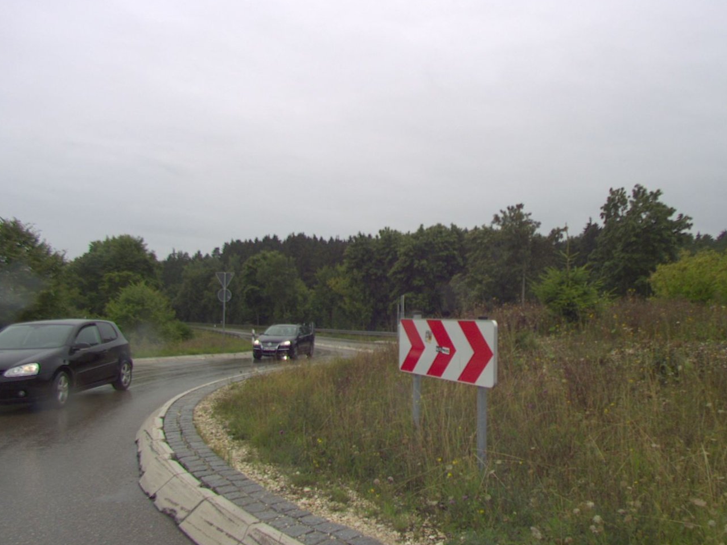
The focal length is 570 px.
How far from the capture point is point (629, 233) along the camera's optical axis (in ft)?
127

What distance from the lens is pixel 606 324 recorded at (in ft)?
24.4

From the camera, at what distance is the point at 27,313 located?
920 inches

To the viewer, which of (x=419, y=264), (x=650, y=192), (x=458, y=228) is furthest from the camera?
(x=458, y=228)

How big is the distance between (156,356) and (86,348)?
39.1 feet

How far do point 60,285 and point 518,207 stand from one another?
3671 cm

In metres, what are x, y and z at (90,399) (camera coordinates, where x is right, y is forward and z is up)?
(-4.97, 10.71, -2.26)

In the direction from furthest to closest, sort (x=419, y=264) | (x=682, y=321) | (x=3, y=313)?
(x=419, y=264) > (x=3, y=313) > (x=682, y=321)

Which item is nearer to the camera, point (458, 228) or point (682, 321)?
point (682, 321)

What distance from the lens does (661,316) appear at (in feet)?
25.3

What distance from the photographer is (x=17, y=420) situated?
27.8 feet

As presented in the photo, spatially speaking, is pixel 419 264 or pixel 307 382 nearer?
pixel 307 382

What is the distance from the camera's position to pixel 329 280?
264 ft

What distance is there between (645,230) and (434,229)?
85.2 feet

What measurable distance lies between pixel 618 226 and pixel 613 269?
179 inches

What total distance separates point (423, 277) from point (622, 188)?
21.8m

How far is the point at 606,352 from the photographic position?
683 centimetres

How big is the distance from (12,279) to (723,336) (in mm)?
24372

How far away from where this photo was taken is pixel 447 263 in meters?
60.3

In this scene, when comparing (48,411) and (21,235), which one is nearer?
(48,411)

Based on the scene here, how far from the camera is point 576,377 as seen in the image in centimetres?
570

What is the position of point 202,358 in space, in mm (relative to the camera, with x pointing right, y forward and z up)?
(-6436, 23368, -3407)

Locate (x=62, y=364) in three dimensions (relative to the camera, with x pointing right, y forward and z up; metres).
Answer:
(-5.05, 9.95, -1.53)
